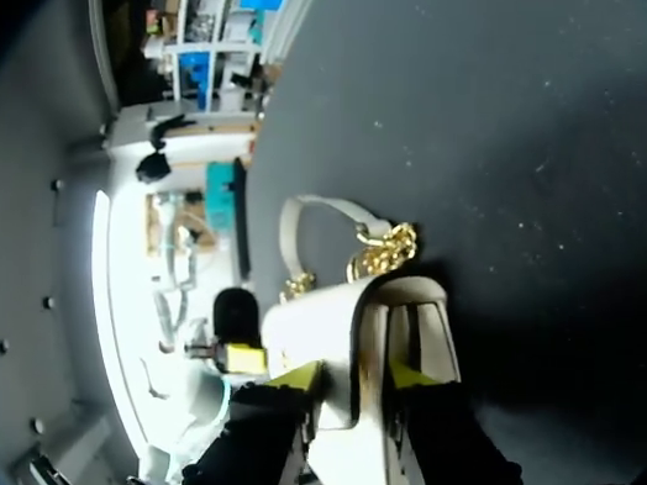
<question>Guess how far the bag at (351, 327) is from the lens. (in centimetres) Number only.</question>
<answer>9.6</answer>
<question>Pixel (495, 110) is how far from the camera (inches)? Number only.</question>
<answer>2.8</answer>
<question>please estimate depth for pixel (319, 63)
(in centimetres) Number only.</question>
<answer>21.9</answer>
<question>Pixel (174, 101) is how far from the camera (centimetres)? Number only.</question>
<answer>284.9</answer>
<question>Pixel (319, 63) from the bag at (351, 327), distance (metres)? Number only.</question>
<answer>0.246</answer>
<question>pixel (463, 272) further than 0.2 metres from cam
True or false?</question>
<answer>false</answer>
